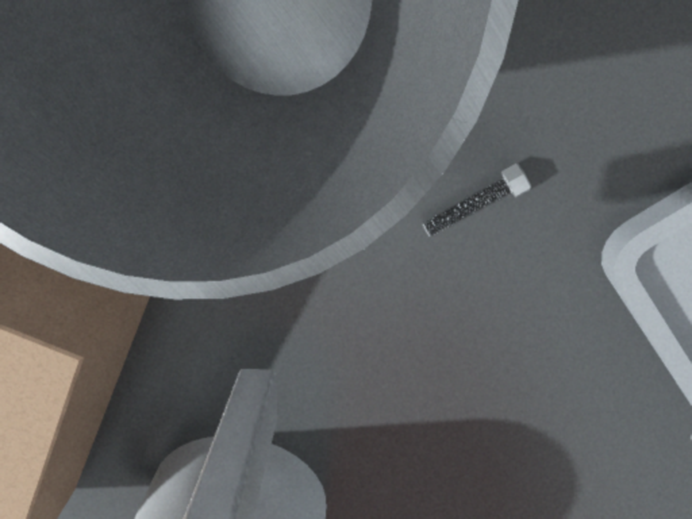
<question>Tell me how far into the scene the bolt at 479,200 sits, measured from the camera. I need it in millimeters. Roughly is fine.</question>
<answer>170 mm.</answer>
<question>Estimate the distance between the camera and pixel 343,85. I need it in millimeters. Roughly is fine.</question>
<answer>138 mm.</answer>
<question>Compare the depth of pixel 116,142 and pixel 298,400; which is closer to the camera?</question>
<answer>Pixel 116,142.</answer>
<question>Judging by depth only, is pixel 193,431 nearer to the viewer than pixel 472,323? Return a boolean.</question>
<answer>False</answer>
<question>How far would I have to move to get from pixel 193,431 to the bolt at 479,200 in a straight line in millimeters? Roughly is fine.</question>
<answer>162 mm.</answer>
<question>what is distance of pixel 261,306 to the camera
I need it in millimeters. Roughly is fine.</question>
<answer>199 mm.</answer>
